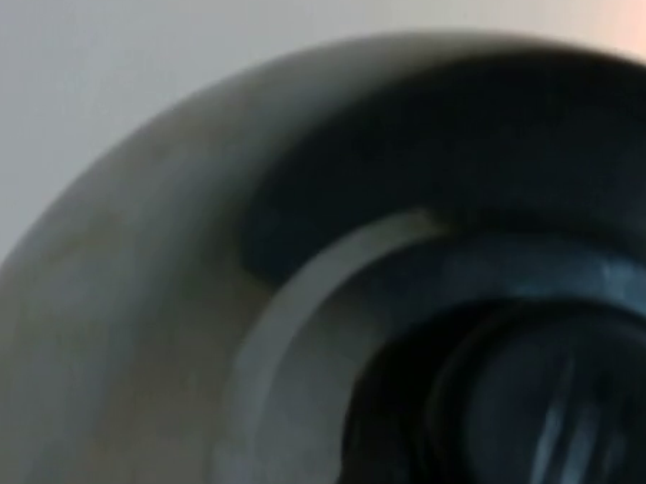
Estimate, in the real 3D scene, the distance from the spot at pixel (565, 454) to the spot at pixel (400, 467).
1.8 cm.
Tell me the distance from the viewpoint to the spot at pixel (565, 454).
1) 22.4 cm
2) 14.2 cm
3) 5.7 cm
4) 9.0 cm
4)
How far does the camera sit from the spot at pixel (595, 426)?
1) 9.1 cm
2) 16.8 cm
1)
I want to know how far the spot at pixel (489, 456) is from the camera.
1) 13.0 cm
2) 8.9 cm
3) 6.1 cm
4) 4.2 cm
2)
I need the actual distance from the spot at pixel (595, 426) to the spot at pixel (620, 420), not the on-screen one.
0.3 cm.
